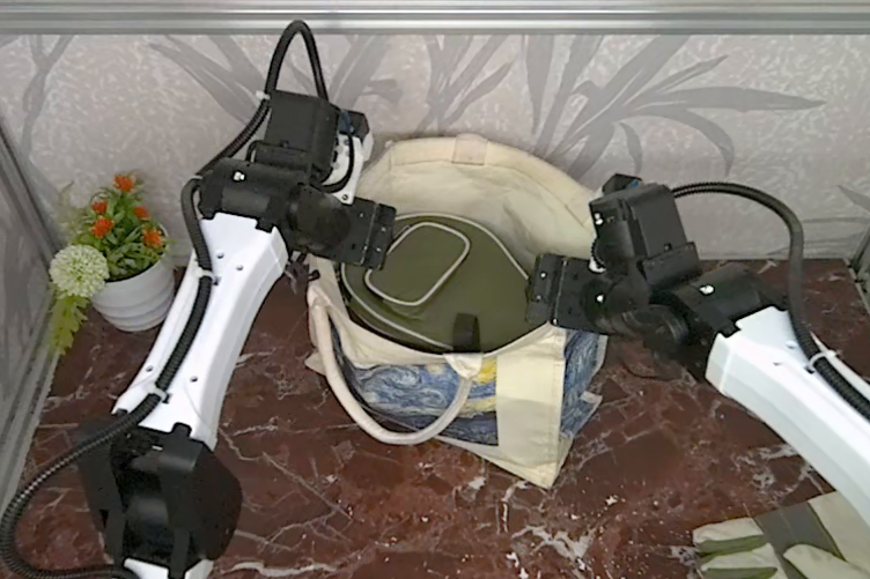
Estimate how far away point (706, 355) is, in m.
0.603
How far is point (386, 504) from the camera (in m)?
0.990
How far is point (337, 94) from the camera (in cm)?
106.9
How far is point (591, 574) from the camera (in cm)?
93.4
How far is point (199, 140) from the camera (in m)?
1.111
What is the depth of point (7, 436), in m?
1.102
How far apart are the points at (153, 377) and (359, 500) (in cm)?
44.2
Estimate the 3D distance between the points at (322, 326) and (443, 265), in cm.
17.2
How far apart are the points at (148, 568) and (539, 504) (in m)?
0.499
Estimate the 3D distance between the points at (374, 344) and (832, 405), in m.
0.421
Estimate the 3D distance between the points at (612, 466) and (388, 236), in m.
0.406
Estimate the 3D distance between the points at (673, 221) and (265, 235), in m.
0.314
